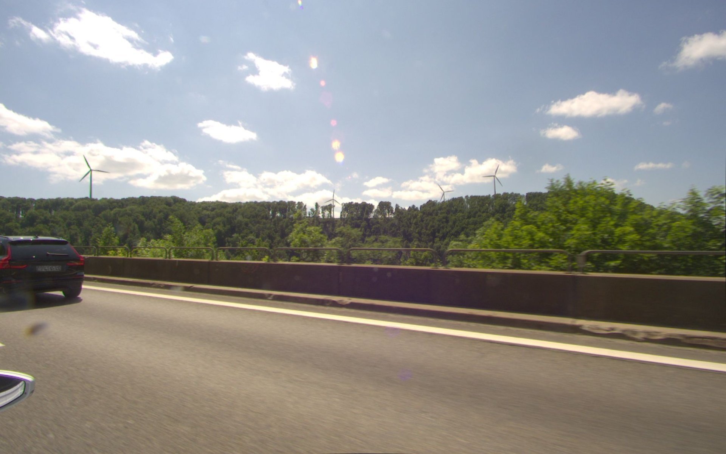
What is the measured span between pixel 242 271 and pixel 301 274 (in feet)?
7.28

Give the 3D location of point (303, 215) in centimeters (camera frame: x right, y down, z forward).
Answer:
(-280, -85, 1729)

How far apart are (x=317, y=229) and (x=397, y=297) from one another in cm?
920

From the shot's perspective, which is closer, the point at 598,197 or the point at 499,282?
the point at 499,282

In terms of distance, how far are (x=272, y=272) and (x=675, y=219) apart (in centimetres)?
1206

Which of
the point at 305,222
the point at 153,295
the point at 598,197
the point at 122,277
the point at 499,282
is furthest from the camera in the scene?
the point at 305,222

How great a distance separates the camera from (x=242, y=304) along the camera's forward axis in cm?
865

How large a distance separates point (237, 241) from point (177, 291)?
1604 cm

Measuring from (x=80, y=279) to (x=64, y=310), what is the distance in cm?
143

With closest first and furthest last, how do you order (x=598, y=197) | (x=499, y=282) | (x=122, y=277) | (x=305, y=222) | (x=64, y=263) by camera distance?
(x=499, y=282) → (x=64, y=263) → (x=598, y=197) → (x=122, y=277) → (x=305, y=222)

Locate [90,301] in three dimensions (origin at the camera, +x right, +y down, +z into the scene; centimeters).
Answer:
(-675, 161, 919)

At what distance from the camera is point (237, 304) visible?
865cm

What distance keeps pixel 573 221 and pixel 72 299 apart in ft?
47.3

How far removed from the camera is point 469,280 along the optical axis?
730 centimetres

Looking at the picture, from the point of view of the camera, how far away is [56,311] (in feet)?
26.0

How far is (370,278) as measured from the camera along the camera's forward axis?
336 inches

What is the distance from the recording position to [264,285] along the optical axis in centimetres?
1027

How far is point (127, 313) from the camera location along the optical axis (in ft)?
25.2

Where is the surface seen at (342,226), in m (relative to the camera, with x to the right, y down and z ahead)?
(-0.87, -0.30, 15.48)

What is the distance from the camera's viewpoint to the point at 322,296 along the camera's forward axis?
8813 millimetres

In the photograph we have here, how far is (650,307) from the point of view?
5785mm

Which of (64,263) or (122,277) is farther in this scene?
(122,277)

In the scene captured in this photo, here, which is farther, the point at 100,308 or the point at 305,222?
the point at 305,222
